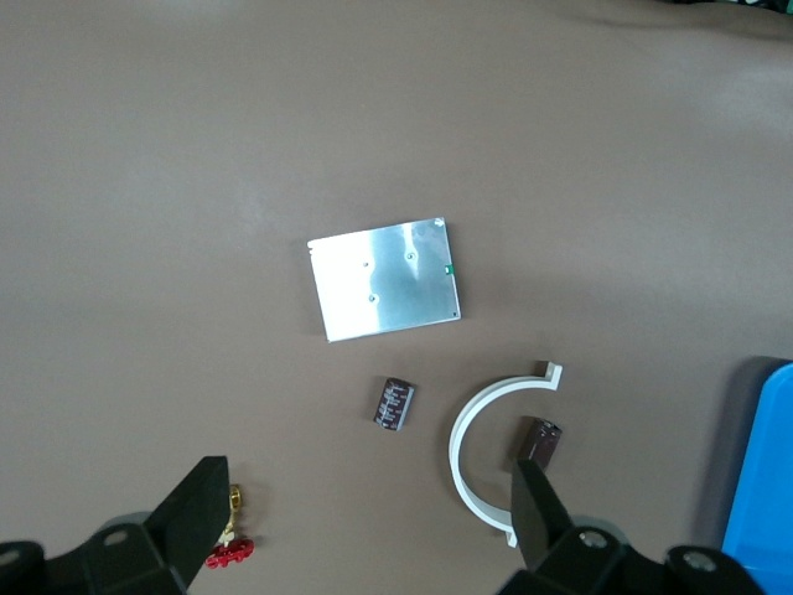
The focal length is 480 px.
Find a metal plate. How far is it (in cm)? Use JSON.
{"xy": [387, 278], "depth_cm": 45.8}
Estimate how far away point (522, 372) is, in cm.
50.7
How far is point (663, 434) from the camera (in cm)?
51.4
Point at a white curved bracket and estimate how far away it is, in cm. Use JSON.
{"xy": [497, 517], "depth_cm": 50.6}
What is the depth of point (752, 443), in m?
0.482
